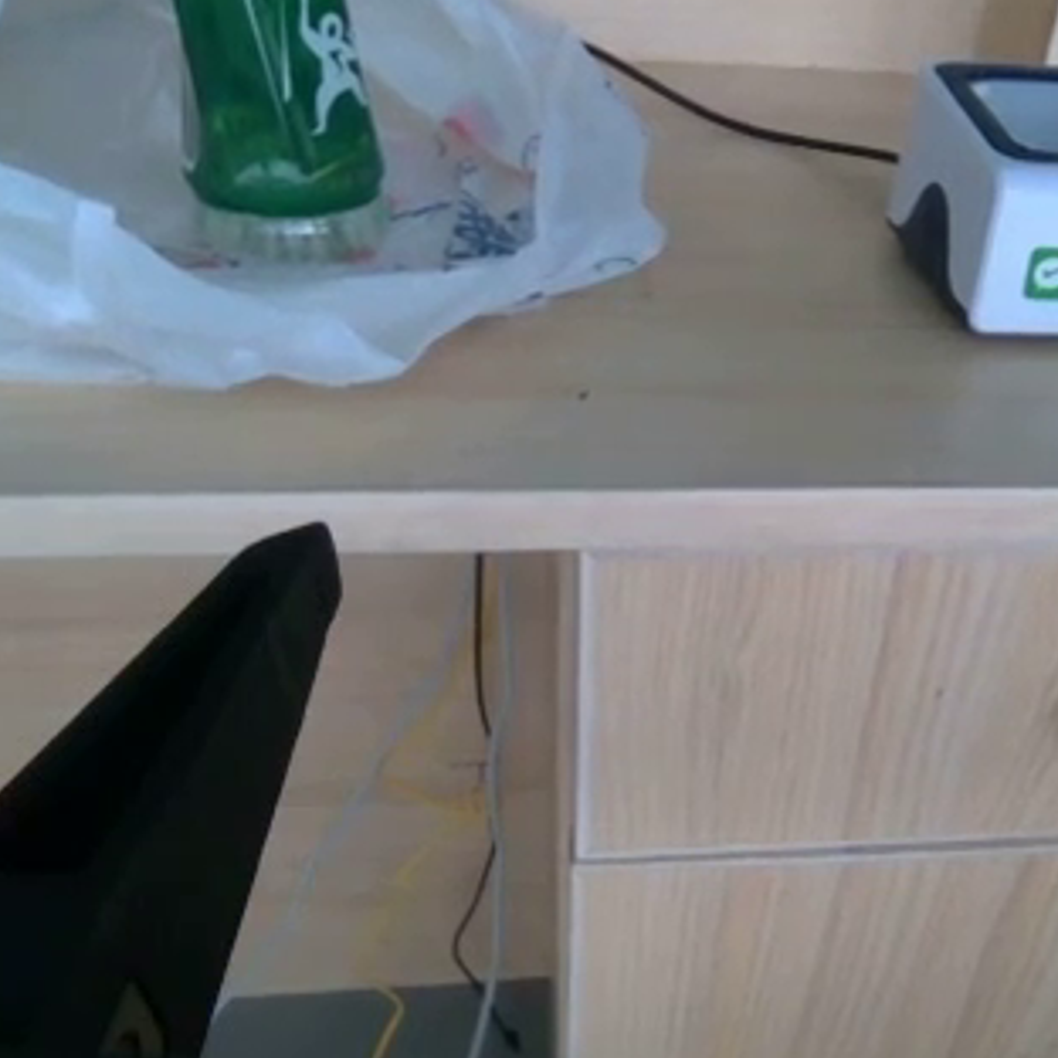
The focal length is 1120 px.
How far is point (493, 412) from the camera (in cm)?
31.6
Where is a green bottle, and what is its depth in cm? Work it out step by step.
Position in the image: (283, 137)
Edges: (190, 123), (369, 107)
Size in the image = √((369 - 190)² + (123 - 107)²) = 180 px
Physical size ≈ 5.9 cm
Depth = focal length · physical size / size in the image = 1120 · 5.9 / 180 = 36.7 cm
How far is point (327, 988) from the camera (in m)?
1.117
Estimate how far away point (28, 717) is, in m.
0.898
